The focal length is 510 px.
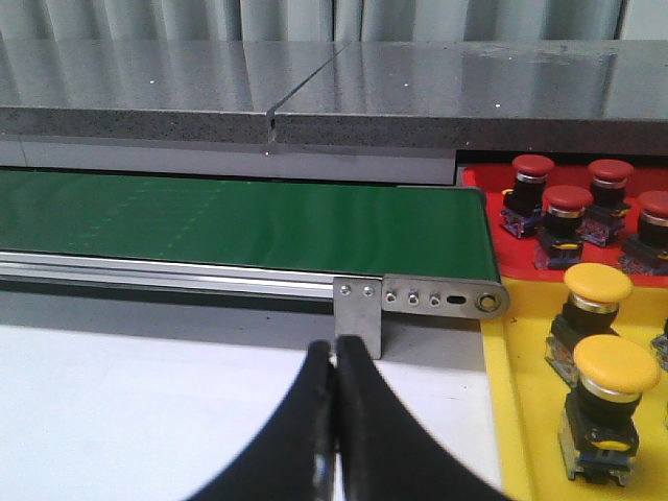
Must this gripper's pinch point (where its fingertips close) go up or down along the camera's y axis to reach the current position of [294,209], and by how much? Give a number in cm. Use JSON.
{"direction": "up", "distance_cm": 5.7}

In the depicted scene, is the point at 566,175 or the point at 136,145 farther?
the point at 136,145

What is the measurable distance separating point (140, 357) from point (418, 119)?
1.253 ft

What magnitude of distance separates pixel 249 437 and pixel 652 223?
0.340 m

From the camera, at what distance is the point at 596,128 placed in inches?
21.71

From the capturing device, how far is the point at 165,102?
672mm

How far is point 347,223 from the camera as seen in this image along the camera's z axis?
406 mm

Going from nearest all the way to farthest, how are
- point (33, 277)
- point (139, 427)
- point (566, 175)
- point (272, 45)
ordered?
point (139, 427) < point (33, 277) < point (566, 175) < point (272, 45)

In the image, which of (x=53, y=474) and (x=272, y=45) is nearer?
(x=53, y=474)

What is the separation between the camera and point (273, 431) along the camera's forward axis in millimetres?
77

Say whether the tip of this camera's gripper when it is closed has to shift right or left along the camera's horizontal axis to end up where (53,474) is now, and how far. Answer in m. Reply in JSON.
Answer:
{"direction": "left", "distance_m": 0.162}

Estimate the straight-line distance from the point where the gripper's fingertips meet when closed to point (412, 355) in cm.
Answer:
26.8

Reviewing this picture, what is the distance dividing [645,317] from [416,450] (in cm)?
38.8

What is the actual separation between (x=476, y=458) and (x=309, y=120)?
0.423m

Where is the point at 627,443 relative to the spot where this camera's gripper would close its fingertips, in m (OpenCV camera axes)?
(0.142, 0.068, 0.137)

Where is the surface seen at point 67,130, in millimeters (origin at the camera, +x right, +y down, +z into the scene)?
(-344, -140, 677)

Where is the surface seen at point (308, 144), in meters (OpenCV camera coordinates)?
(-0.027, -0.114, 0.626)

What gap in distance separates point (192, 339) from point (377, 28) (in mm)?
968

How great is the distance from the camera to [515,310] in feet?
1.318

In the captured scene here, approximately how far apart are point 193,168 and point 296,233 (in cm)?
34.1

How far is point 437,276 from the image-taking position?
33.5 cm

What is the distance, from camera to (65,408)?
341 millimetres

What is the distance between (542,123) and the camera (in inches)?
21.98

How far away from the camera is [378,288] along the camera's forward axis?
34.1 centimetres

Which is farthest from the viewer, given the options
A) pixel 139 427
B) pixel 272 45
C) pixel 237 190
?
pixel 272 45

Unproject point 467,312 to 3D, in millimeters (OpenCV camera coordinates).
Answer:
(89, 48, 336)

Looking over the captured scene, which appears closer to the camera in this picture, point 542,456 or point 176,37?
point 542,456
